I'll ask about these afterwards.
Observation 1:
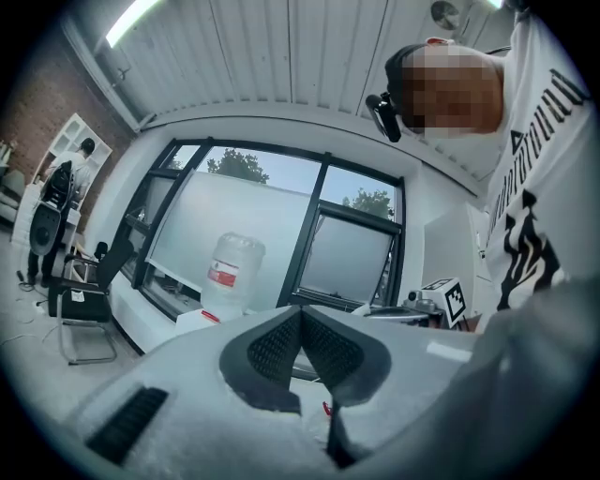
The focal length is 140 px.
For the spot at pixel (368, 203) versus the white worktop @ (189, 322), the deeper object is the spot at pixel (368, 203).
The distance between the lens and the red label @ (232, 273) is 0.6 metres.
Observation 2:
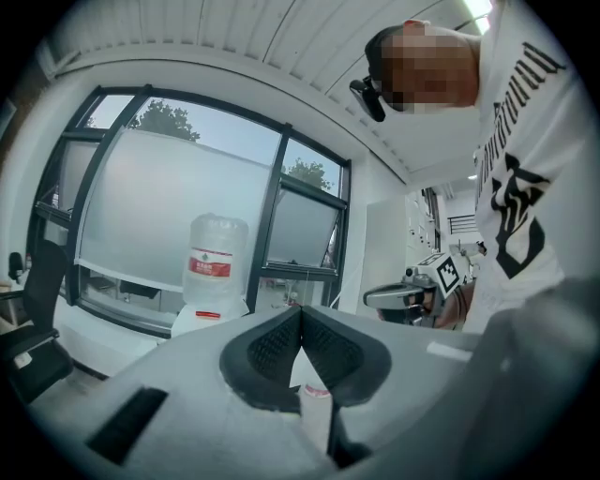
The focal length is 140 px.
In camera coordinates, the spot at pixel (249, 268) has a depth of 1.1 metres.
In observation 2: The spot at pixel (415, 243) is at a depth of 1.1 metres.
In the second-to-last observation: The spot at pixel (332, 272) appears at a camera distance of 1.3 metres.
